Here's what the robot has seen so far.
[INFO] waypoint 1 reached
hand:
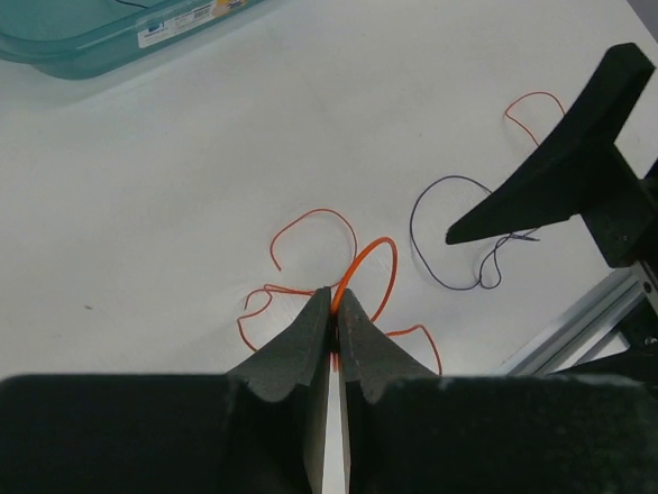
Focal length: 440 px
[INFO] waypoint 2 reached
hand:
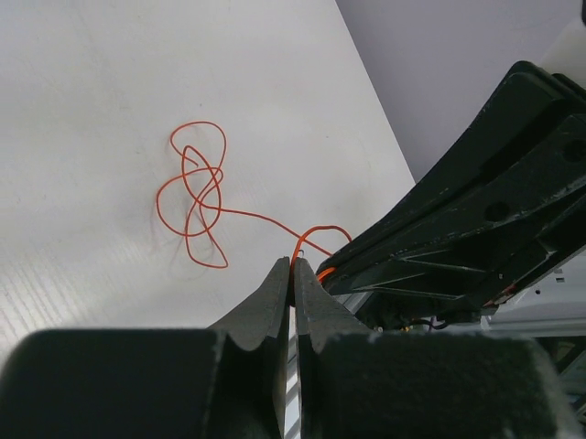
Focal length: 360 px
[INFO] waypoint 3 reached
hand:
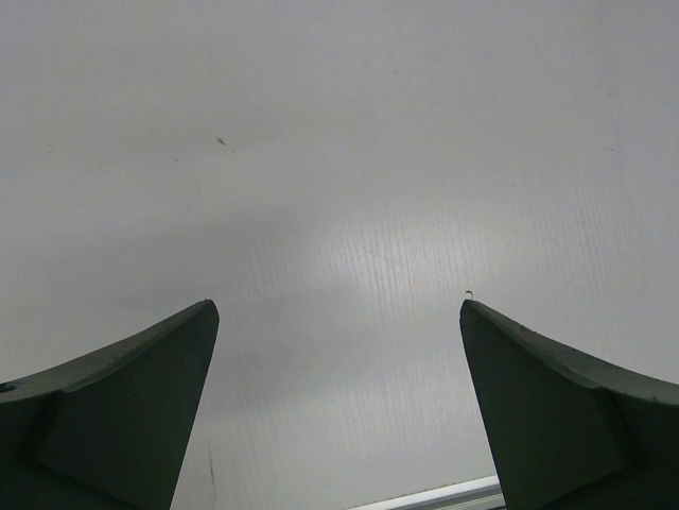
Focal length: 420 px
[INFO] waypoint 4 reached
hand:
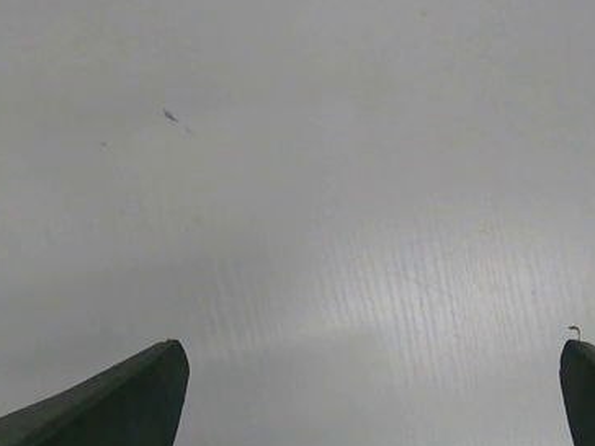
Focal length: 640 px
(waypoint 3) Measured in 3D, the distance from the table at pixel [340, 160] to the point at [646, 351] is 11.0 inches.
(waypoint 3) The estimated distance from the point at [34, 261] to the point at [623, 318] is 16.9 inches.
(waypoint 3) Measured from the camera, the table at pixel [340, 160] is 11.7 inches away.
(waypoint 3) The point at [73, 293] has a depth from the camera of 11.2 inches.
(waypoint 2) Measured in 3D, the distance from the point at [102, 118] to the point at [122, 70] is 2.3 inches.
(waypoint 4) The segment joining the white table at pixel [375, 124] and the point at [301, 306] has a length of 3.8 inches.
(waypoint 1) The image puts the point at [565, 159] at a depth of 8.2 inches.
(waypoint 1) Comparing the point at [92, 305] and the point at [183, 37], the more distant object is the point at [183, 37].
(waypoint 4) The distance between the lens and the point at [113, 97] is 12.6 inches.
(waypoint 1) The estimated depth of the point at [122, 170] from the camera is 16.7 inches.
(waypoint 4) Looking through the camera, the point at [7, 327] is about 11.9 inches away.
